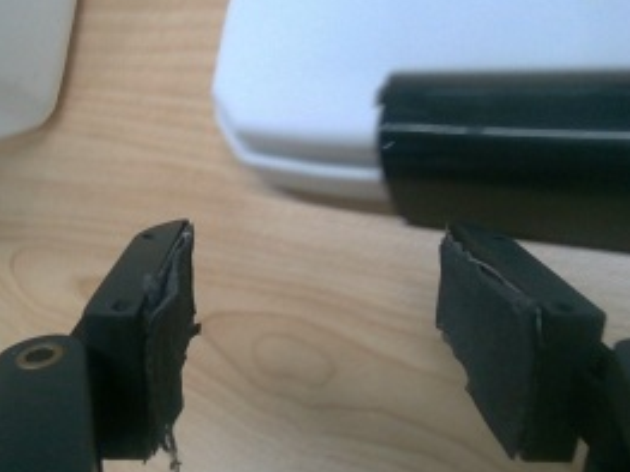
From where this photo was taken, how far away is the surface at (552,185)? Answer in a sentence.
Relative to the camera, the surface at (552,185) sits at a depth of 10.9 cm.
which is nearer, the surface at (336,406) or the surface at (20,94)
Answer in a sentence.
Of the surface at (336,406) and the surface at (20,94), the shallower in depth is the surface at (336,406).
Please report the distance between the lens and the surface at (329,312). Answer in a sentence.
The range from the camera to the surface at (329,312) is 14.6 cm.
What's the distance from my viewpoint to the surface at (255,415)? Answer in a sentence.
The camera is separated from the surface at (255,415) by 14.9 cm.
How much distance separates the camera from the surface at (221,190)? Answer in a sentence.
As far as I can tell, the surface at (221,190) is 16.9 cm from the camera.
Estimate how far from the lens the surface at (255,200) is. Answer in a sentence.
The surface at (255,200) lies at roughly 16.3 cm from the camera.
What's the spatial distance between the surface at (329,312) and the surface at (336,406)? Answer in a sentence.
The surface at (336,406) lies at a distance from the surface at (329,312) of about 2.5 cm.
